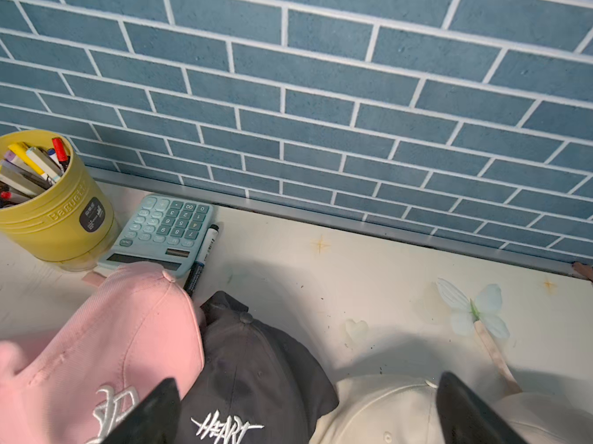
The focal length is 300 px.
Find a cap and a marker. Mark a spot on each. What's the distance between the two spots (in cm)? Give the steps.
Cap: pixel (259, 397), depth ~ 29.6 cm
Marker: pixel (212, 232), depth ~ 47.6 cm
Gap in the image plane ~ 17.5 cm
Depth gap = 47.6 - 29.6 = 18.0 cm
Distance = sqrt(gap in the image plane**2 + depth gap**2) = sqrt(17.5**2 + 18.0**2) = 25.1 cm
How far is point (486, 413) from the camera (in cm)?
7.8
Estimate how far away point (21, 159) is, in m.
0.363
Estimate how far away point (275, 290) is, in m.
0.452
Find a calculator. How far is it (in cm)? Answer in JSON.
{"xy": [161, 237], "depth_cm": 45.3}
